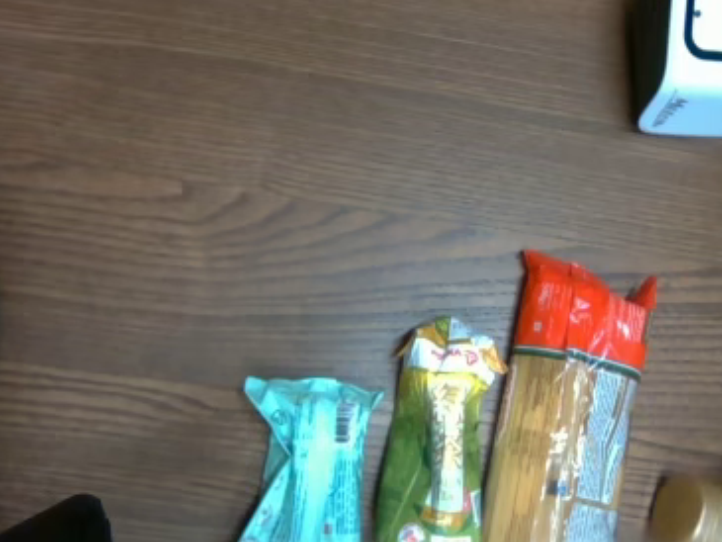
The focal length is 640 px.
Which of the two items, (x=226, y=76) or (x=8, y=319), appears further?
(x=226, y=76)

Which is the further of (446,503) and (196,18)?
(196,18)

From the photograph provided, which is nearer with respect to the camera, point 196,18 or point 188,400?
point 188,400

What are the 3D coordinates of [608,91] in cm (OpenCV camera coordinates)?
(17.9, -13.0, 45.4)

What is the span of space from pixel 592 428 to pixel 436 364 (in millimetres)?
98

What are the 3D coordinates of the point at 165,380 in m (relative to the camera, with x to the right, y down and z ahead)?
(-0.114, 0.065, 0.392)

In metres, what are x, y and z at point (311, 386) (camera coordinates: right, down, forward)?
(-0.027, 0.067, 0.373)

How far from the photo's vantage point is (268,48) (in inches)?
17.59

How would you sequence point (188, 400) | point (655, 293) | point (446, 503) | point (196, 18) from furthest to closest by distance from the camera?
1. point (196, 18)
2. point (655, 293)
3. point (188, 400)
4. point (446, 503)

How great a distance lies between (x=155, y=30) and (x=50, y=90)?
0.247 ft

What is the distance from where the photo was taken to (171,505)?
37.5 centimetres

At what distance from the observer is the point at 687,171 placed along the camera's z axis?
1.454ft

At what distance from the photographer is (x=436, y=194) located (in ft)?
1.405

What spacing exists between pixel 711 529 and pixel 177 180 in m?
0.385

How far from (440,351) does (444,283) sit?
6.9 centimetres

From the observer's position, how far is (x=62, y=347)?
15.52 inches

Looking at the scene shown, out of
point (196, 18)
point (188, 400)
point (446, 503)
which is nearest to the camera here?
point (446, 503)

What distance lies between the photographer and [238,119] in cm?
43.3

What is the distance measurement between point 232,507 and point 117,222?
185 mm

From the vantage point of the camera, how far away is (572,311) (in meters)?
0.374

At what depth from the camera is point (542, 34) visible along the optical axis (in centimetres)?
46.2

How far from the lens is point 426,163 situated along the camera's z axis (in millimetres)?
433

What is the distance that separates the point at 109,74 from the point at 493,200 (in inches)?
10.22
